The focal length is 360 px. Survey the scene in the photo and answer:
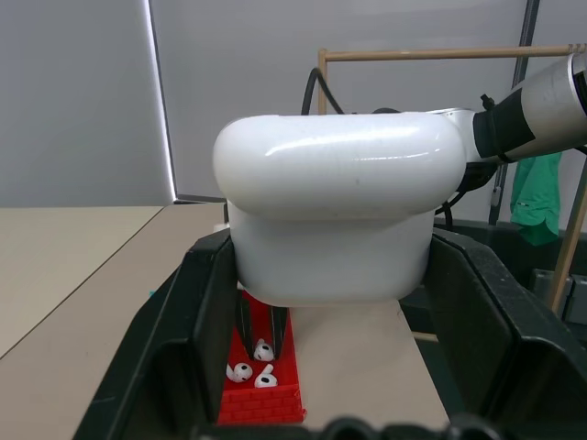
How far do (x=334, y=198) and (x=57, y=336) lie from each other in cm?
37.5

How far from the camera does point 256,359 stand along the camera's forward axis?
289 mm

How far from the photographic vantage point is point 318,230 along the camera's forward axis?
0.084 metres

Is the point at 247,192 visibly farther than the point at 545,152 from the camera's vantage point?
No

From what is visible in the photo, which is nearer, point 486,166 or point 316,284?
point 316,284

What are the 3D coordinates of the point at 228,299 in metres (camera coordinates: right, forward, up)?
(-0.016, 0.086, -0.018)

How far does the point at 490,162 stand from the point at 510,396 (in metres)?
0.317

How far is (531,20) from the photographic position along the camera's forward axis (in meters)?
1.046

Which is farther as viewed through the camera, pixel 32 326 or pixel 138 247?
pixel 138 247

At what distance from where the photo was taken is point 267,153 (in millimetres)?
72

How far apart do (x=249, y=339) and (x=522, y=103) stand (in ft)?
0.979

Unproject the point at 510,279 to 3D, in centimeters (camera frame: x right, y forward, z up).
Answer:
(4.1, 6.8, -1.1)

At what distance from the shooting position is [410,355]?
0.988ft

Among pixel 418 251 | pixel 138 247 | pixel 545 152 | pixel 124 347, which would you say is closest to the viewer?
pixel 124 347

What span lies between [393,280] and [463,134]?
29.9 centimetres

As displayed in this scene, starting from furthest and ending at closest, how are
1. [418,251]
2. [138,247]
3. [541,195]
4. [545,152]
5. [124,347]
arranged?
[541,195]
[138,247]
[545,152]
[418,251]
[124,347]

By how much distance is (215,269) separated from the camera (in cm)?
7.8

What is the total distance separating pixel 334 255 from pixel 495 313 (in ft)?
0.119

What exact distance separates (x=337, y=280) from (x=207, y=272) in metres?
0.032

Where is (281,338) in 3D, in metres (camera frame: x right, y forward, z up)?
(-0.011, 0.292, -0.094)

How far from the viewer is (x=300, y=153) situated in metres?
0.072

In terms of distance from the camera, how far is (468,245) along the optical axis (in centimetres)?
8.2

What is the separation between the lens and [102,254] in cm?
50.5
